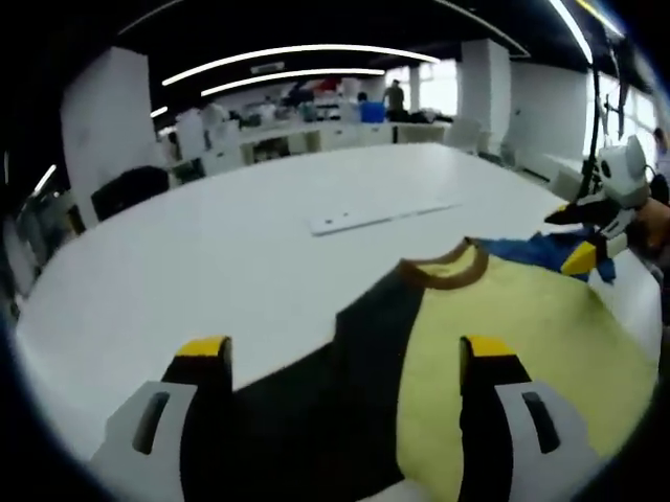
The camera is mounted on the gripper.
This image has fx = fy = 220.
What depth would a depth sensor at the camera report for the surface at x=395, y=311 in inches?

About 8.1 inches.

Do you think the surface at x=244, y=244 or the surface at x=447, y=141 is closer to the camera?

The surface at x=244, y=244.

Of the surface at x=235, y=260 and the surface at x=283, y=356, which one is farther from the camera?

The surface at x=235, y=260.

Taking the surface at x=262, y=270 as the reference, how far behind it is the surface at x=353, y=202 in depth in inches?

About 5.9 inches.

